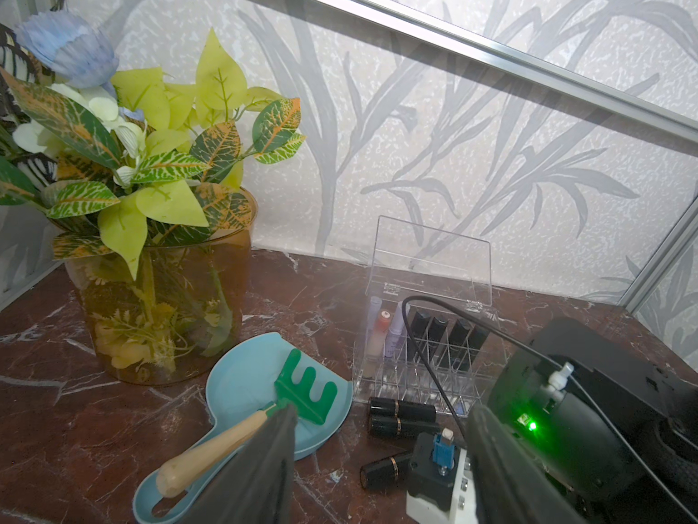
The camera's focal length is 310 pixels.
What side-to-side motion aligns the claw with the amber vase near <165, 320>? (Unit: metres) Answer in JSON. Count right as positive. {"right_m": -0.209}
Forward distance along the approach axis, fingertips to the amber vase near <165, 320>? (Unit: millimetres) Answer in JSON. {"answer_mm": 174}
